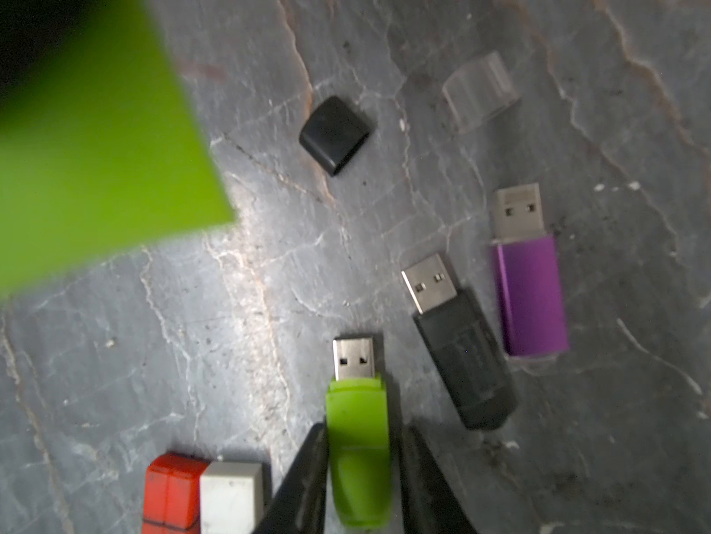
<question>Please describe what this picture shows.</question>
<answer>A dark gripper is positioned around a green USB drive on a grey, veined surface, with a black and a purple USB drive, two loose caps, red and white block-like objects, and a blurred green shape nearby.</answer>
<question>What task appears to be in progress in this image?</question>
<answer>Picking up or placing a USB drive</answer>
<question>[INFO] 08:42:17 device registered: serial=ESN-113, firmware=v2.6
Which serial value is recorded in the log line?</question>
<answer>ESN-113</answer>
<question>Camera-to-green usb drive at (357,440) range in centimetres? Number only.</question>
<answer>8.8</answer>
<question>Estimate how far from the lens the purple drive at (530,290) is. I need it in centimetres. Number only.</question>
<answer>8.2</answer>
